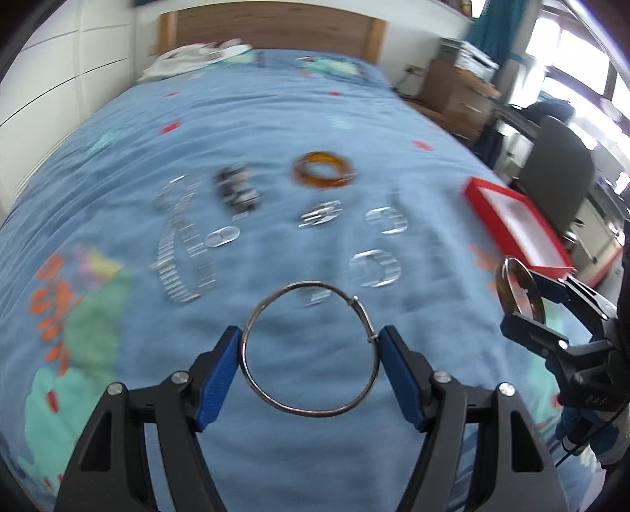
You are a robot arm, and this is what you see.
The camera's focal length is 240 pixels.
depth of point column 375, row 221 = 266 millimeters
depth of point column 433, row 397 = 66 millimeters
depth of point column 330, row 274 = 218 millimeters
depth of point column 301, row 173 = 300 millimeters
